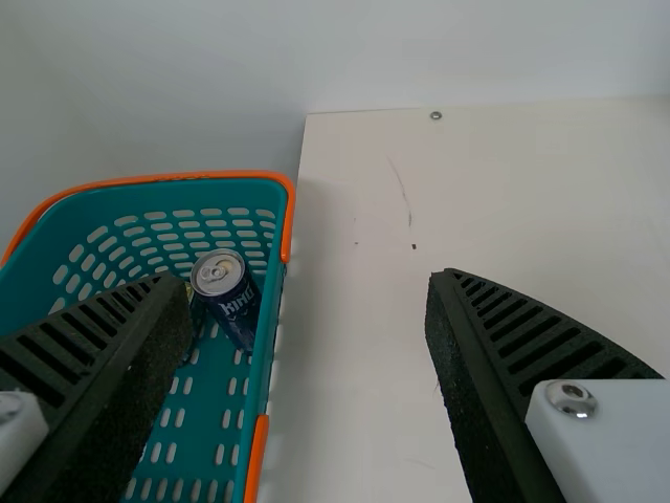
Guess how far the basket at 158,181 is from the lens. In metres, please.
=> Maybe 0.454m.
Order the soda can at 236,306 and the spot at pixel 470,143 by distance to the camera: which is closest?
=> The closer one is the soda can at 236,306.
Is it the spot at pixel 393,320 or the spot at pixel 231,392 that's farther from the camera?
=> I think the spot at pixel 231,392.
